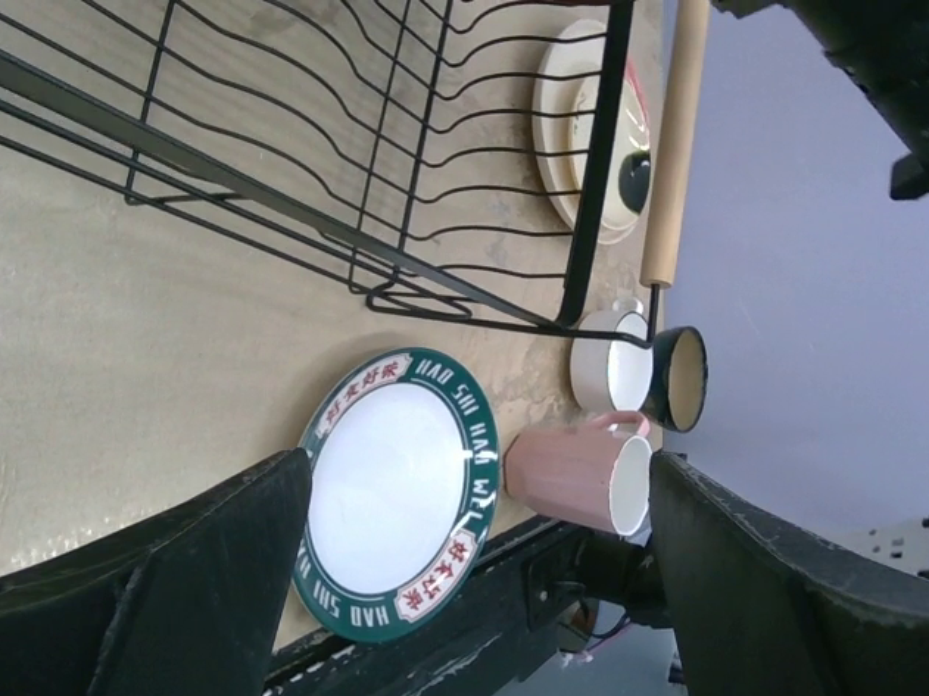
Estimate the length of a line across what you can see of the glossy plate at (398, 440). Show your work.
True size ≈ 19.7 cm
Opposite edges: (390, 639), (405, 349)
Size in the image = √((405 − 390)² + (639 − 349)²) = 290 px
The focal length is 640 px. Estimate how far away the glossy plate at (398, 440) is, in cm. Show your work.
Depth = focal length × true size / size in the image = 640 × 19.7 / 290 = 43.5 cm
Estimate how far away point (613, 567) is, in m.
0.616
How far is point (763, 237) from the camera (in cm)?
80.7
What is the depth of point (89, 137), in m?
0.292
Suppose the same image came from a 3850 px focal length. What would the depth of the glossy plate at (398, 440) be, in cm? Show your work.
Depth = focal length × true size / size in the image = 3850 × 19.7 / 290 = 261.5 cm
